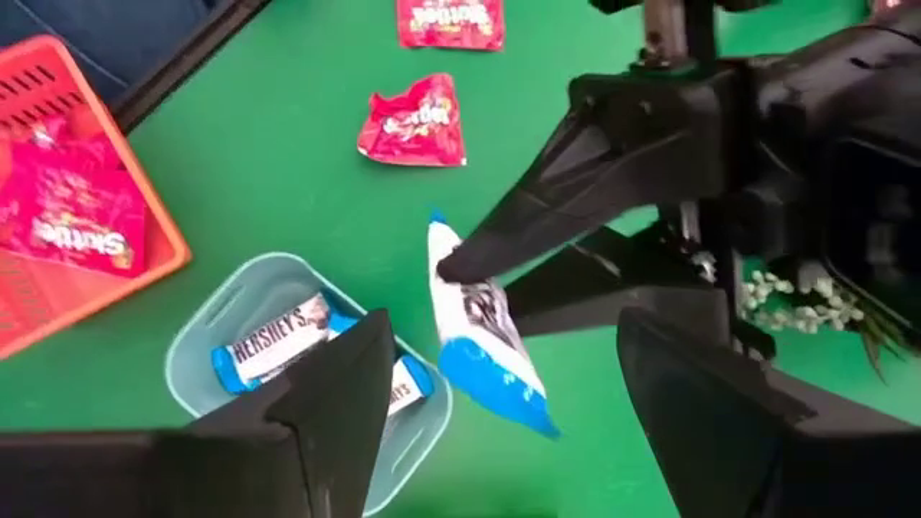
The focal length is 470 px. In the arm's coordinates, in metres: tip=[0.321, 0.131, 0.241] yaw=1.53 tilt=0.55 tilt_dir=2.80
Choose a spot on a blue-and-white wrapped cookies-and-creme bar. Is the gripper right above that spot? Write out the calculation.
Blue-and-white wrapped cookies-and-creme bar: at (487, 328)
Spot straight below the gripper: (504, 339)
Offset right in the picture ≈ -0.004 m
Offset up in the picture ≈ 0.003 m
Picture right, in the arm's axes = (cos(yaw), sin(yaw)) = (cos(1.53), sin(1.53)) = (0.041, 0.999)
Picture up, in the arm's axes = (-sin(yaw), cos(yaw)) = (-0.999, 0.041)
Move = offset right × picture right + offset up × picture up = -0.004 × (0.041, 0.999) + 0.003 × (-0.999, 0.041) = (-0.003, -0.004) m
Target = tip + move = (0.321, 0.131) + (-0.003, -0.004) = (0.318, 0.127) m
Distance to move = √((-0.003)² + (-0.004)²) = 0.005 m
Lined up (within 0.02 m)? 0.005 < 0.02, so yes
